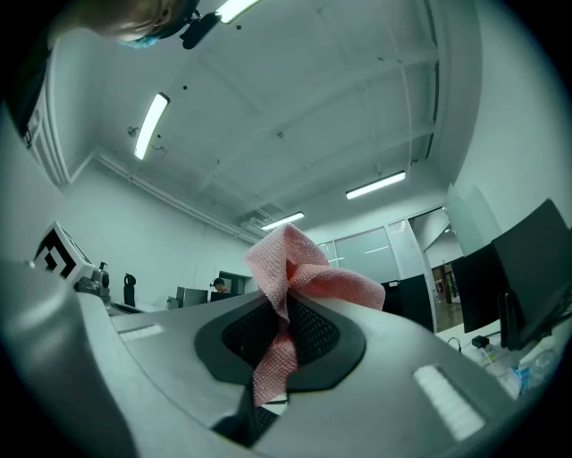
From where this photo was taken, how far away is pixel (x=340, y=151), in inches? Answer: 96.6 in.
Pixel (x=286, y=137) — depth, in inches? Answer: 85.5 in.
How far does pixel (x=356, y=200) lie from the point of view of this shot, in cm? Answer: 305.6 cm.
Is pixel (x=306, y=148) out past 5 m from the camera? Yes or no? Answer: No.
